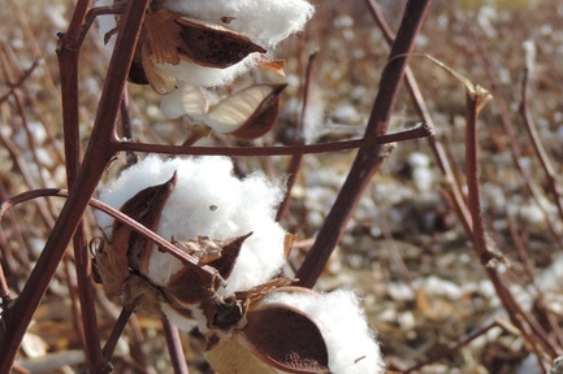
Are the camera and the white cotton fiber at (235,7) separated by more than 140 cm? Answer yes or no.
No.

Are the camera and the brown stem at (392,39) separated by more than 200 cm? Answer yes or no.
No.

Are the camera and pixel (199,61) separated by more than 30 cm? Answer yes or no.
Yes.

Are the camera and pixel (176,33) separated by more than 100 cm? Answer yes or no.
No.

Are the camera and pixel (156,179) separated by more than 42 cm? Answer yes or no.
Yes.

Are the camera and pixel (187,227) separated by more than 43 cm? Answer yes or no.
Yes.

